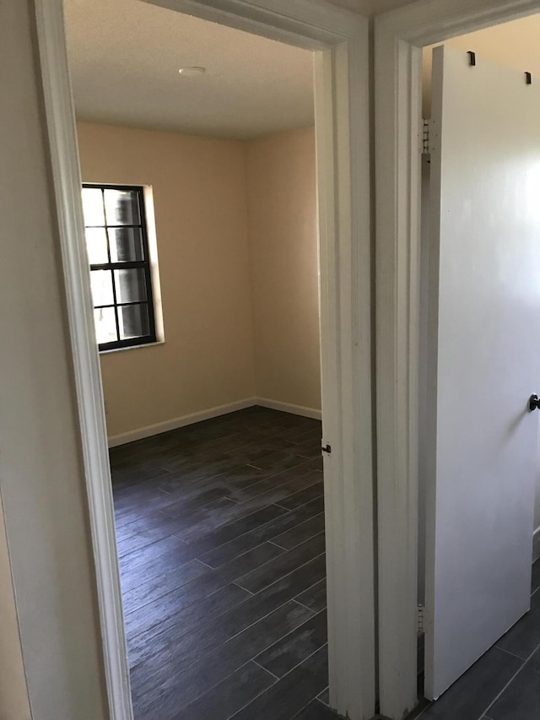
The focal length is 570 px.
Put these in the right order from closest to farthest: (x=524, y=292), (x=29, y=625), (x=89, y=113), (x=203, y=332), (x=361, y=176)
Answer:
(x=29, y=625), (x=361, y=176), (x=524, y=292), (x=89, y=113), (x=203, y=332)

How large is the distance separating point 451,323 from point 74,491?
121 cm

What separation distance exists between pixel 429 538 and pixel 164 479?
2.42 metres

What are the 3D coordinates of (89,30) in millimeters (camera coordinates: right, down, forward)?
(-759, -1387, 2412)

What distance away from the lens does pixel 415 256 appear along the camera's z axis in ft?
5.49

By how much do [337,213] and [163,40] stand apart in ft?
4.99

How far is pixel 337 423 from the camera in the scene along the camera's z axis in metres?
1.76

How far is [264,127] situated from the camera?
15.2 feet

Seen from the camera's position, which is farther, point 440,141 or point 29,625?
point 440,141

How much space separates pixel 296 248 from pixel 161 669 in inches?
143

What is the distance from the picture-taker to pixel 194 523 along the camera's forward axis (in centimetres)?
323

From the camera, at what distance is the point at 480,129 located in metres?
1.75

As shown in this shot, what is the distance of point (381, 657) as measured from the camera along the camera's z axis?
1873 mm

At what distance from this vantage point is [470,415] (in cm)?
190

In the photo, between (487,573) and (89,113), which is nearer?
(487,573)

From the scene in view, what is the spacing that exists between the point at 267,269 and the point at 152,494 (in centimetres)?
248

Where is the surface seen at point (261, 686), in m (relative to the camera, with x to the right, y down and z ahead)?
(-0.03, 1.15, 2.02)

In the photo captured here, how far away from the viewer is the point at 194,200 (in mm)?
4934

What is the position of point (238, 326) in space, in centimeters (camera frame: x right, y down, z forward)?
(-30, -32, 547)

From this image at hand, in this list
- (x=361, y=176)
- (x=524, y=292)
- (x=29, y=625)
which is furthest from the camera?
(x=524, y=292)

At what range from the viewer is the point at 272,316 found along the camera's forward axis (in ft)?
17.6

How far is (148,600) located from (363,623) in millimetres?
1124
